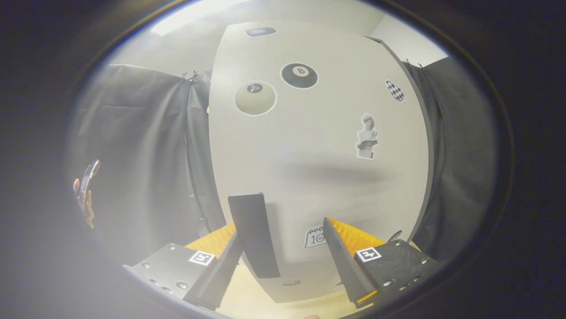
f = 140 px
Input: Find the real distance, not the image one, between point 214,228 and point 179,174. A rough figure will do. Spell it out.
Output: Forty-two centimetres.
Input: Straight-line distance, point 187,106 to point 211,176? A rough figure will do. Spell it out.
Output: Fifty-three centimetres.
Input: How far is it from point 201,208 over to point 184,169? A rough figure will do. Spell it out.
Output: Twenty-seven centimetres.
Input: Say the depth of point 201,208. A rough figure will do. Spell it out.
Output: Seventy-one centimetres.
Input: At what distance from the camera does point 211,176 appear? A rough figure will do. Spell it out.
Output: Seventy-two centimetres.
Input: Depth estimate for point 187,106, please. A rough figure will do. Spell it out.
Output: Sixty-eight centimetres.
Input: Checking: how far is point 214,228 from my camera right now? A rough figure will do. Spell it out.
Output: Seventy-three centimetres.
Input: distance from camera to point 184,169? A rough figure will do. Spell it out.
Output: Sixty-seven centimetres.
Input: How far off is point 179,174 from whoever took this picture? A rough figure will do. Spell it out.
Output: Sixty-four centimetres.
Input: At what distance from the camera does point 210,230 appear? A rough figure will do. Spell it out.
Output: Seventy-three centimetres.
